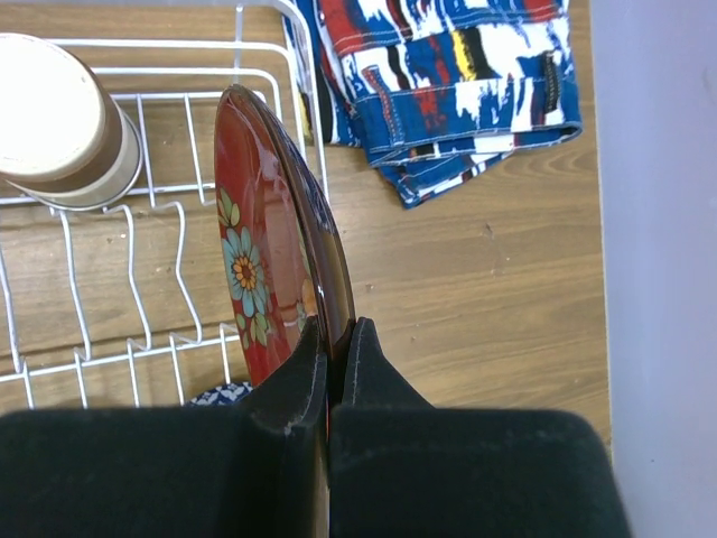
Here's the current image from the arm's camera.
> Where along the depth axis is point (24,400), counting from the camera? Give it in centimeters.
29.5 centimeters
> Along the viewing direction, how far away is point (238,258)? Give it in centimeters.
22.7 centimeters
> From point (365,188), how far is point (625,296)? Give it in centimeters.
29.2 centimeters
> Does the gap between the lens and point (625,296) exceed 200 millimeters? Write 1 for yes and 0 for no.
1
